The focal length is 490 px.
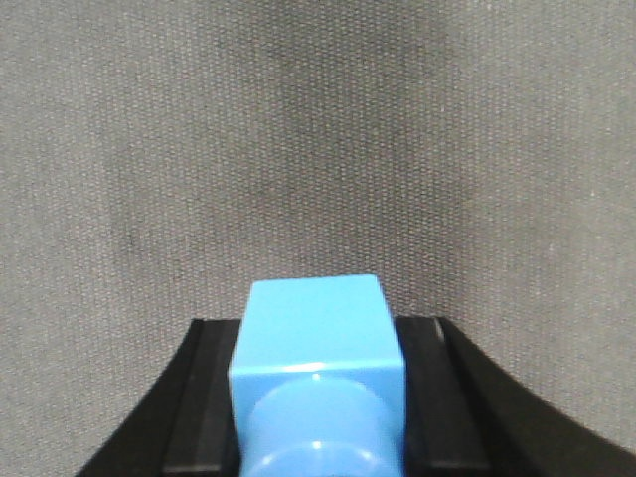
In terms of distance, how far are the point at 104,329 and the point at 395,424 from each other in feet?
0.478

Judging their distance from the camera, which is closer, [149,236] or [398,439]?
[398,439]

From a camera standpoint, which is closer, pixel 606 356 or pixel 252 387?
pixel 252 387

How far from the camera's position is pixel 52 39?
6.93 inches

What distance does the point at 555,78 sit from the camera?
0.566 feet

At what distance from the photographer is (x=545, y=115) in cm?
17.4

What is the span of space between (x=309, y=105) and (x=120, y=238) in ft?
0.283

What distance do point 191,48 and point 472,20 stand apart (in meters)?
0.098

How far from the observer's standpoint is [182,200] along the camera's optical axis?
0.184 meters

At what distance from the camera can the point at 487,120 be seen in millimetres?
176

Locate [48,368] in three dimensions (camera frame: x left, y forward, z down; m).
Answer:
(0.105, 0.194, 0.057)

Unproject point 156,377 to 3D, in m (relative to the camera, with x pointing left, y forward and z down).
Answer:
(0.063, 0.193, 0.060)

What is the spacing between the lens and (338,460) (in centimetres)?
6.7

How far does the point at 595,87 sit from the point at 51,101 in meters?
0.191

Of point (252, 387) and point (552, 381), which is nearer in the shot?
point (252, 387)

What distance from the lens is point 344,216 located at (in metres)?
0.183

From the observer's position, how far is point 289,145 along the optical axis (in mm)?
180

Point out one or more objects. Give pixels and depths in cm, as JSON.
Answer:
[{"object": "blue block", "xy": [318, 388], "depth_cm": 7.9}]
